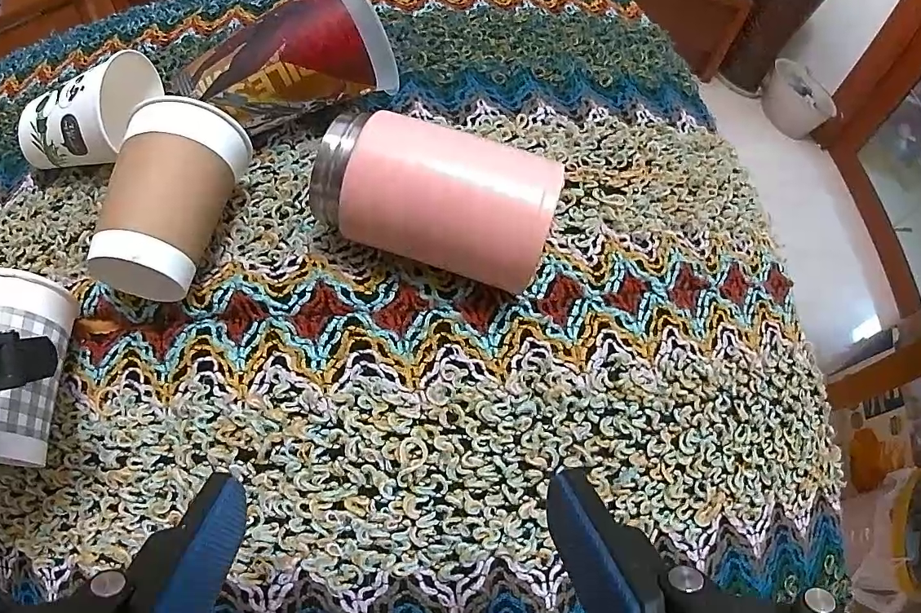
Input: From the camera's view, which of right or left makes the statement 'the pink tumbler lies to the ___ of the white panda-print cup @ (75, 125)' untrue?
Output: left
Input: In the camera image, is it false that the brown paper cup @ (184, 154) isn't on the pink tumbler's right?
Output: no
